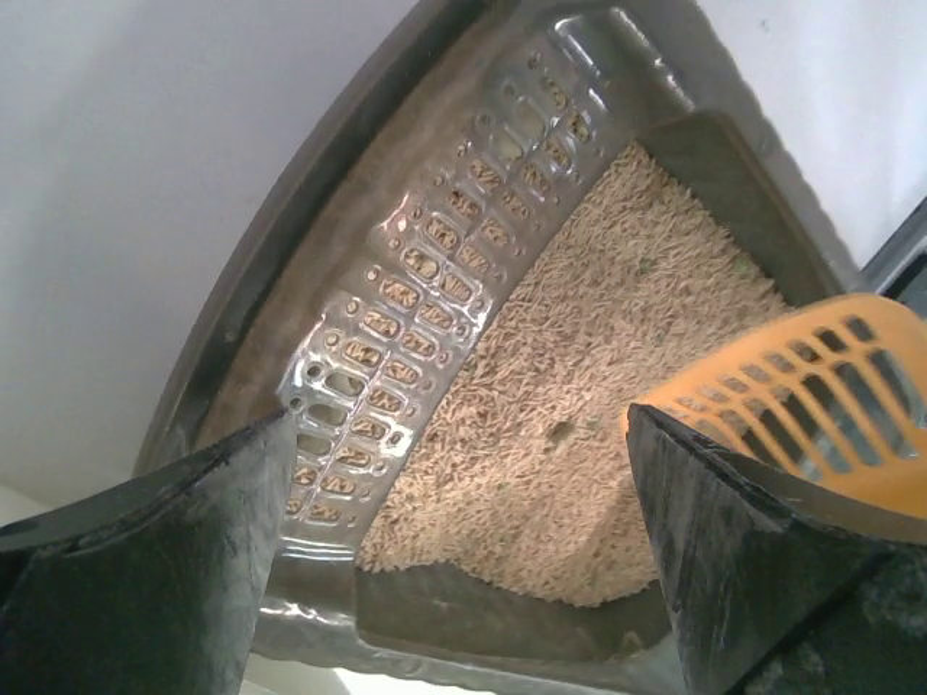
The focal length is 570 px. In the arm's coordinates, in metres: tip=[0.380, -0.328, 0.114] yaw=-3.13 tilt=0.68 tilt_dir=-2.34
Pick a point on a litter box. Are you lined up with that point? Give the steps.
Litter box: pixel (532, 90)
Where the gripper would land, going straight down: (417, 380)
Offset right in the image ≈ 0.035 m
Offset up in the image ≈ 0.080 m
Image right, in the arm's axes = (cos(yaw), sin(yaw)) = (cos(-3.13), sin(-3.13)) = (-1.000, -0.012)
Image up, in the arm's axes = (-sin(yaw), cos(yaw)) = (0.012, -1.000)
Move = offset right × image right + offset up × image up = 0.035 × (-1.000, -0.012) + 0.080 × (0.012, -1.000) = (-0.034, -0.080) m
New position = tip + move = (0.380, -0.328) + (-0.034, -0.080) = (0.346, -0.408) m
Length of the move = √((-0.034)² + (-0.080)²) = 0.087 m
Lined up (within 0.02 m)? 0.087 ≥ 0.02, so no
